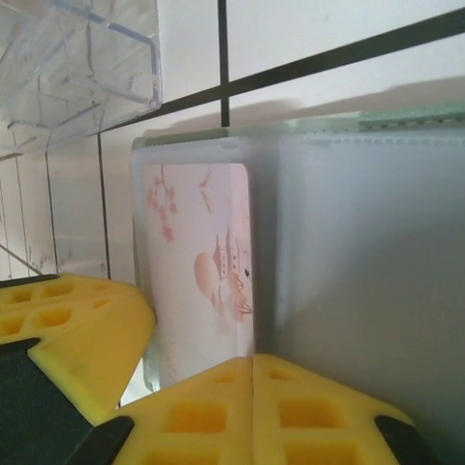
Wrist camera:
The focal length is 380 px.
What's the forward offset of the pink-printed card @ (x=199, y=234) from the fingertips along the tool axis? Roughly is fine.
3 cm.
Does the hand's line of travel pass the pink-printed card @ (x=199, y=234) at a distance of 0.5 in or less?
No.
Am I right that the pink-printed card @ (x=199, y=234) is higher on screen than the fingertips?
Yes.
